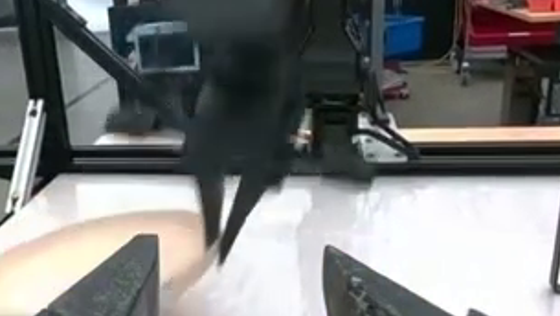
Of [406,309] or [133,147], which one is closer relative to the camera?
[406,309]

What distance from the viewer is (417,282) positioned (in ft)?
1.630

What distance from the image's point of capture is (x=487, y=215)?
0.601 meters

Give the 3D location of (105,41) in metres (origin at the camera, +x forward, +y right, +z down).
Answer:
(0.686, -0.208, -0.139)

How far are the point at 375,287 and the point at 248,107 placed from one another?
0.270 meters

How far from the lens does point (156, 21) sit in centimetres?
247.7

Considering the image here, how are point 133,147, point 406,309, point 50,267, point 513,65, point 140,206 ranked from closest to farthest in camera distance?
point 406,309
point 50,267
point 140,206
point 133,147
point 513,65

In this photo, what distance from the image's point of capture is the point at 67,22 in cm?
66.6

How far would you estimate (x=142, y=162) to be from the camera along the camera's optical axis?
2.388 feet

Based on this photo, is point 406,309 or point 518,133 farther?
point 518,133

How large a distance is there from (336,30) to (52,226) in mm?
368

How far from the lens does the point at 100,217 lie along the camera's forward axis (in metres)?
0.610

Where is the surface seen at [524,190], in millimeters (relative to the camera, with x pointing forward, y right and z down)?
(657, 243, 33)

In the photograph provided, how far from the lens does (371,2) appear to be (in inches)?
110.64

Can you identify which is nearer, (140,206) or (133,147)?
(140,206)

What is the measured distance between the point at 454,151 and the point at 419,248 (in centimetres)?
22.5

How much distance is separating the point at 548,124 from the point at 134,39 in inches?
68.13

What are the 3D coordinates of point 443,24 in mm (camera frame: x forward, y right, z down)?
(3794, 957, -802)

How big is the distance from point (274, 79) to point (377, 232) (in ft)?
0.909

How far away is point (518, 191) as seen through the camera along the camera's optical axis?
0.653 meters

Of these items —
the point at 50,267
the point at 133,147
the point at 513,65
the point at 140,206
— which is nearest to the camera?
the point at 50,267

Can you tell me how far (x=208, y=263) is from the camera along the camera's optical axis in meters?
0.491

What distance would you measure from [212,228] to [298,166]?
0.299m
